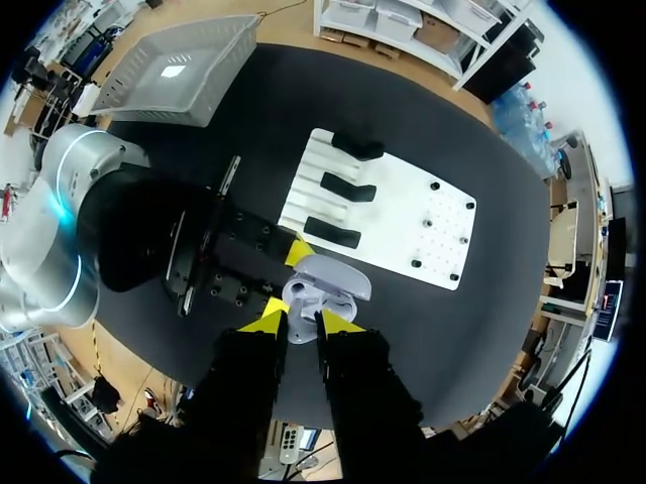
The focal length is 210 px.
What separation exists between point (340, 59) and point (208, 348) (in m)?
0.54

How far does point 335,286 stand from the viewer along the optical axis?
12.0cm

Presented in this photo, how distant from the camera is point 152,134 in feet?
0.91

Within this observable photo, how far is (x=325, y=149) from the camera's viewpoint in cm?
27.6

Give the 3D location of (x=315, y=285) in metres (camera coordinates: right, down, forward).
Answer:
(0.003, 0.031, 0.128)

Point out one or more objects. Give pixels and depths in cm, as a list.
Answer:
- case [325,285]: 12.3 cm

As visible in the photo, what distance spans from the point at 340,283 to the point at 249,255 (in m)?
0.19

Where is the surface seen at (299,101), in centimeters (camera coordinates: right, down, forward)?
(-1.7, -20.8, 28.4)

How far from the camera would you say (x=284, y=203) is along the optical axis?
28.0cm

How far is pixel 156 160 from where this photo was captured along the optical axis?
0.905 feet

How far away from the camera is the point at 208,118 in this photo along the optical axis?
0.892 ft

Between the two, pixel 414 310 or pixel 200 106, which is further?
pixel 414 310

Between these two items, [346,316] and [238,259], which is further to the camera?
[238,259]

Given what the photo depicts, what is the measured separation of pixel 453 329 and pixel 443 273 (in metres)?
0.11

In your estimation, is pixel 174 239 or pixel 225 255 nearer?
pixel 174 239

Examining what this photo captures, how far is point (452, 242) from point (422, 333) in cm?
15.2

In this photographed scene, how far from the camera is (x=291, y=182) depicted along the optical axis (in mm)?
281

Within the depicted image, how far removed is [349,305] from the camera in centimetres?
12.8
